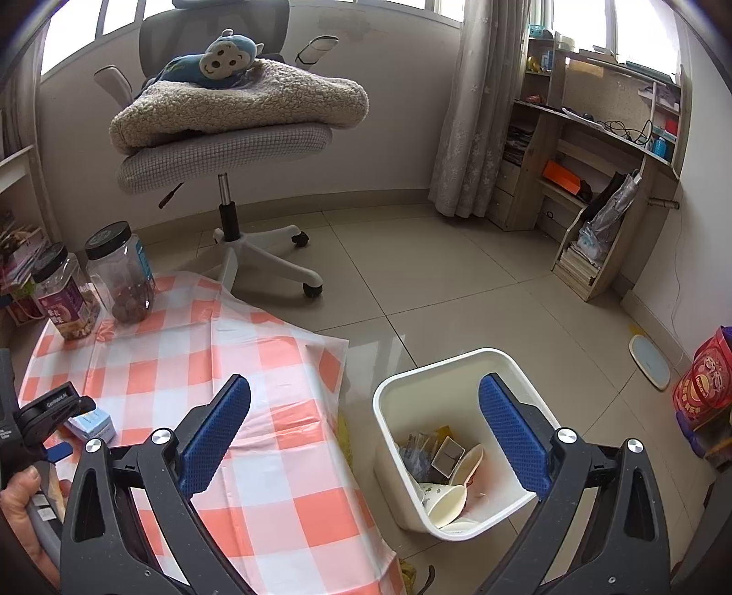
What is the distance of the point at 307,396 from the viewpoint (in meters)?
0.33

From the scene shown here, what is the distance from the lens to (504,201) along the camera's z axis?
1.31 meters

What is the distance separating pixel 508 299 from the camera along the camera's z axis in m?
0.94

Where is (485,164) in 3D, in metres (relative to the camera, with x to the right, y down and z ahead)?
(0.578, -0.660, 1.174)

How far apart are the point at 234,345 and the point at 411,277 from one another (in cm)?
72.1

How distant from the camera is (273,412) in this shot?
0.996 ft

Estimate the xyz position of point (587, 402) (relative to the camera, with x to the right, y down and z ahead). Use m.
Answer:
(0.651, 0.302, 0.601)

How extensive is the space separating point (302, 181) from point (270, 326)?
40.27 inches

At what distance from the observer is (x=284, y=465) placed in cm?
25.6

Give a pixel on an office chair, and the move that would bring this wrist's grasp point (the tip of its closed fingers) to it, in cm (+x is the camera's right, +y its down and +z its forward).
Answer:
[229, 151], offset (-24.5, -30.0, 28.1)

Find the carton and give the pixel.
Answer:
(92,424)

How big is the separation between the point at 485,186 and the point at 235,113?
4.012ft

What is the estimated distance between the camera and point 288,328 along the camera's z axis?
434 mm

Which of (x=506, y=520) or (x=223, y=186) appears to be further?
(x=223, y=186)

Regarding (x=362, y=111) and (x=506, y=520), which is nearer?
(x=506, y=520)

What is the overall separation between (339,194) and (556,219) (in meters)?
1.29

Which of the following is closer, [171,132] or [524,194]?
[171,132]

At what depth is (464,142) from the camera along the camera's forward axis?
1066 millimetres

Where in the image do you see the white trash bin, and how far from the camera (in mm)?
(458, 366), 386 mm

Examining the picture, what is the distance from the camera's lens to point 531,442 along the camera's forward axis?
2.61 inches
